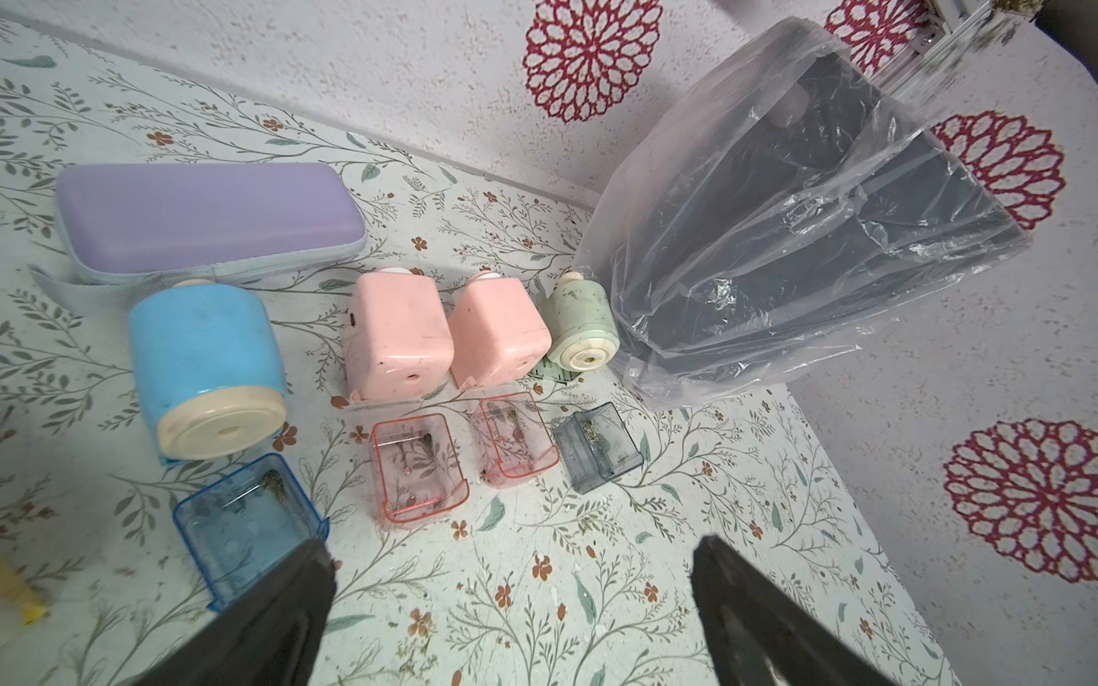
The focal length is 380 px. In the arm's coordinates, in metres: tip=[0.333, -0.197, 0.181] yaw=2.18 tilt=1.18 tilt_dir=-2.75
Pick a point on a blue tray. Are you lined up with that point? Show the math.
Blue tray: pixel (249, 518)
Where the gripper would land if lowered straight down: (379, 612)
Gap right in the image ≈ -0.079 m
Gap up in the image ≈ 0.038 m
Image right, in the arm's axes = (cos(yaw), sin(yaw)) = (cos(2.18), sin(2.18)) = (-0.572, 0.820)
Image up, in the arm's axes = (-sin(yaw), cos(yaw)) = (-0.820, -0.572)
Move = gap right × image right + gap up × image up = -0.079 × (-0.572, 0.820) + 0.038 × (-0.820, -0.572) = (0.014, -0.087) m
Goal = tip + move = (0.333, -0.197) + (0.014, -0.087) = (0.347, -0.284) m
Length of the move = √(0.014² + (-0.087)²) = 0.088 m
Lined up (within 0.02 m)? 0.088 ≥ 0.02, so no
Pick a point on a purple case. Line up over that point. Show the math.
Purple case: pixel (226, 222)
Where the gripper would land if lowered straight down: (379, 612)
Gap right in the image ≈ -0.147 m
Gap up in the image ≈ 0.186 m
Image right, in the arm's axes = (cos(yaw), sin(yaw)) = (cos(2.18), sin(2.18)) = (-0.572, 0.820)
Image up, in the arm's axes = (-sin(yaw), cos(yaw)) = (-0.820, -0.572)
Move = gap right × image right + gap up × image up = -0.147 × (-0.572, 0.820) + 0.186 × (-0.820, -0.572) = (-0.068, -0.227) m
Goal = tip + move = (0.333, -0.197) + (-0.068, -0.227) = (0.265, -0.424) m
Length of the move = √((-0.068)² + (-0.227)²) = 0.237 m
Lined up already (within 0.02 m)? 0.237 ≥ 0.02, so no
